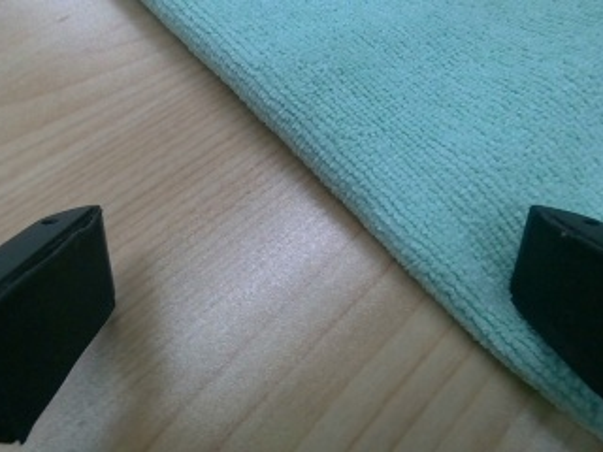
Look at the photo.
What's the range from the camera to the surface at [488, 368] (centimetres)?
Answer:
9.3 centimetres.
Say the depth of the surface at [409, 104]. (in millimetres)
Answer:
About 107 millimetres from the camera.
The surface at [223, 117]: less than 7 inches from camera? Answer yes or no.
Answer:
Yes.
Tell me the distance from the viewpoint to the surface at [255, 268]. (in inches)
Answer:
Roughly 4.0 inches from the viewpoint.
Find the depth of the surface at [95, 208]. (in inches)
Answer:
The camera is 3.2 inches from the surface at [95, 208].
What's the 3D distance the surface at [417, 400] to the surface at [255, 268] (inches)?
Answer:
Estimated: 1.9 inches.
